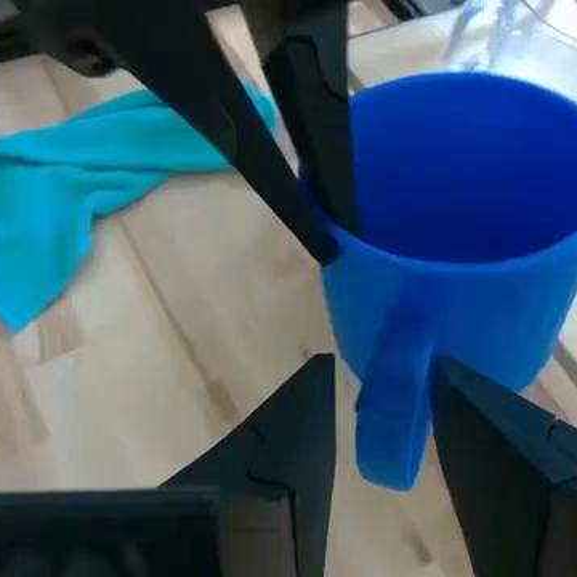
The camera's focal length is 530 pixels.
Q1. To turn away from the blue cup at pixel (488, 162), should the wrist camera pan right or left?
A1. Left

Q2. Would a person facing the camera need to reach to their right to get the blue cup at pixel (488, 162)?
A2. No

